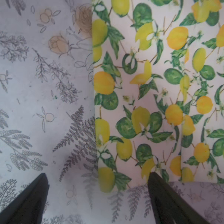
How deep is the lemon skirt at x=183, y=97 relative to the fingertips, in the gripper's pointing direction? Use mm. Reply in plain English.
Ignoring sideways offset, the lemon skirt at x=183, y=97 is ahead of the fingertips along the gripper's pointing direction by 74 millimeters.

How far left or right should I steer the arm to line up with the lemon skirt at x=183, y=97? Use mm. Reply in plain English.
Measured sideways from the fingers, the position of the lemon skirt at x=183, y=97 is 101 millimeters to the right.

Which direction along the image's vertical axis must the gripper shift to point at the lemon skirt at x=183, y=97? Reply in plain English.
In the gripper's camera frame, the direction toward the lemon skirt at x=183, y=97 is up.

